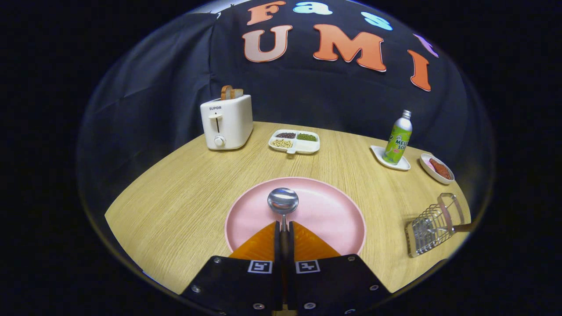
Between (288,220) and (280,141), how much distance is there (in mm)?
300

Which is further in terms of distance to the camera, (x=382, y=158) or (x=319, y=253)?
(x=382, y=158)

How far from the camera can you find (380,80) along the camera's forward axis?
0.441 m

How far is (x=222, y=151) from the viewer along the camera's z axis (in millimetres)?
407

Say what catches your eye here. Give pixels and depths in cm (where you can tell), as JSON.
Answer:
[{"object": "small bowl", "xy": [436, 167]}, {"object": "pink plate", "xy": [333, 219], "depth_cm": 20.3}, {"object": "metal spoon", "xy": [283, 202], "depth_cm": 17.8}, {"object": "white toaster", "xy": [226, 122], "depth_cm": 34.4}, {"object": "green bottle", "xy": [398, 138], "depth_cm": 31.2}, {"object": "wire cutlery holder", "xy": [432, 226]}]

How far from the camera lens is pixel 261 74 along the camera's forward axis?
1.974 feet

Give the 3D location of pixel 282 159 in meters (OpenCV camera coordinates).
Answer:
(-0.005, -0.012, 0.375)

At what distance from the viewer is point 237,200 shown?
203mm

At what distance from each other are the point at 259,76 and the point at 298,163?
599 millimetres

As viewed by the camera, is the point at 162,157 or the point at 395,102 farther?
the point at 162,157

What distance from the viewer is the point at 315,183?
0.843 feet

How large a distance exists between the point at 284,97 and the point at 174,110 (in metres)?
0.656

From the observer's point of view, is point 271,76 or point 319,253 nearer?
point 319,253

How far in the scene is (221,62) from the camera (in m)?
0.589

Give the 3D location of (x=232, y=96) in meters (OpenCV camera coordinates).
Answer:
(-0.151, -0.227, 0.360)

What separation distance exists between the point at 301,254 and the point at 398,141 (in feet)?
1.382

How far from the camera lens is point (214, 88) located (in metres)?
0.699

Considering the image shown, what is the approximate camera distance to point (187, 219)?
0.605 ft
